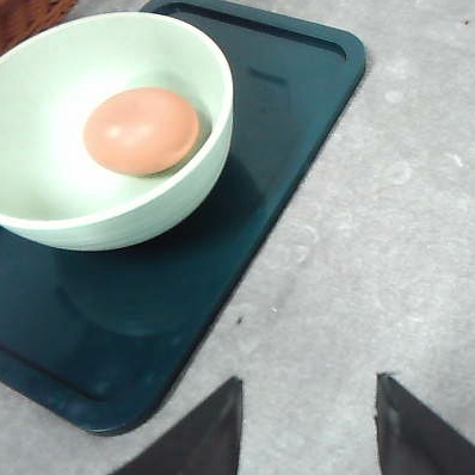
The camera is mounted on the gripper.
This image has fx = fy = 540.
(1) Sliding the egg at pixel (142,130) straight sideways out of the frame, which way is the shorter trip, right or left?
Solution: left
(2) Would the egg at pixel (142,130) be in the half of this photo touching the neighbouring image if the neighbour went on the left?
Solution: yes
(3) Would it be wrong to call the bowl at pixel (19,166) the smaller one compared with the egg at pixel (142,130)?
Solution: yes
(4) Which direction, right or left, would you tug the basket at pixel (4,11) to get it farther from the middle of the image?
Solution: left
(5) From one position equally far from both, which of the bowl at pixel (19,166) or the egg at pixel (142,130) would still fit entirely in the frame at a tighter zoom?
Solution: the egg
